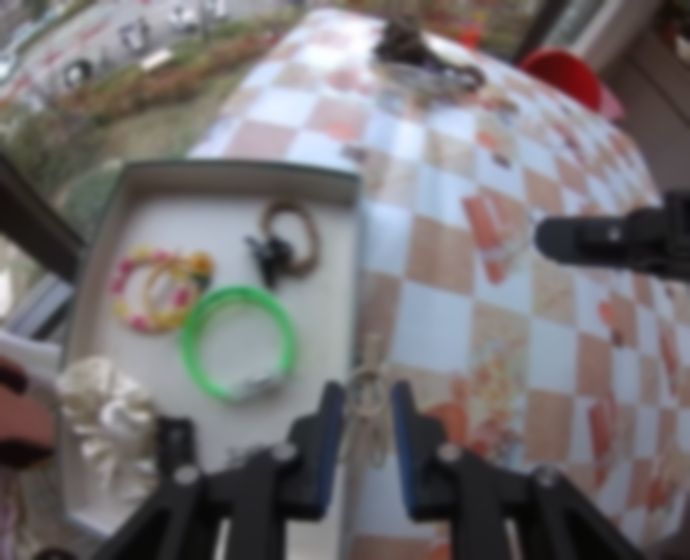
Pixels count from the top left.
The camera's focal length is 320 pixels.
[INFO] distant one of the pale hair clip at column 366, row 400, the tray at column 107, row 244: the tray
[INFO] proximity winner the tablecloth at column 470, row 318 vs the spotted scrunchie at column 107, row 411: the spotted scrunchie
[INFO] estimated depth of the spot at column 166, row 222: 23.7 centimeters
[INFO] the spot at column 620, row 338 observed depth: 26.1 centimeters
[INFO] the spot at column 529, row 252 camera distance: 28.1 centimeters
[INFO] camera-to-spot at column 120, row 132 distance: 152.3 centimeters
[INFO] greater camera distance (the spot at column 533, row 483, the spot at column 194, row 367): the spot at column 194, row 367
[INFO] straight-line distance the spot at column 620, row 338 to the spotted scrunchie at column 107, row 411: 47.8 centimeters
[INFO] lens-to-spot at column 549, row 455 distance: 20.6 centimeters
